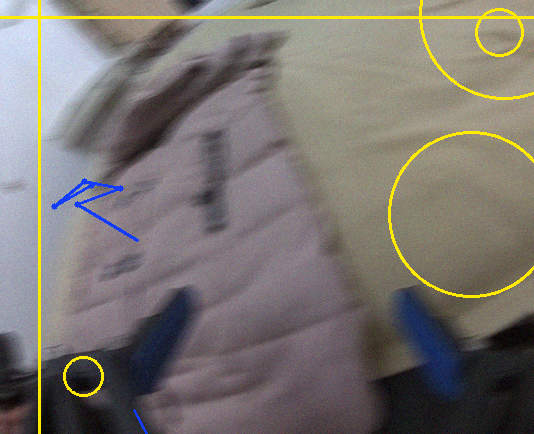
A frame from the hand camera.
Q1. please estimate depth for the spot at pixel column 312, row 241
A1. About 15.7 cm

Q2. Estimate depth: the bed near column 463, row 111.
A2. About 14.2 cm

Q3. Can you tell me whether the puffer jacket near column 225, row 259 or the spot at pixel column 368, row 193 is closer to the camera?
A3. The spot at pixel column 368, row 193

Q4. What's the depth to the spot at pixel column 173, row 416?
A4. About 15.7 cm

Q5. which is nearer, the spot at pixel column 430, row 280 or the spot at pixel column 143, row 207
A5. The spot at pixel column 430, row 280

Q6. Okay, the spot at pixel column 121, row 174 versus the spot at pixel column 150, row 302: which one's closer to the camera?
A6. The spot at pixel column 150, row 302

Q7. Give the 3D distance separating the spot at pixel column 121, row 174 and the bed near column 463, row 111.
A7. About 49.9 cm

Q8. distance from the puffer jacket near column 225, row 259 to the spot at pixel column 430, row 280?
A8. About 13.5 cm

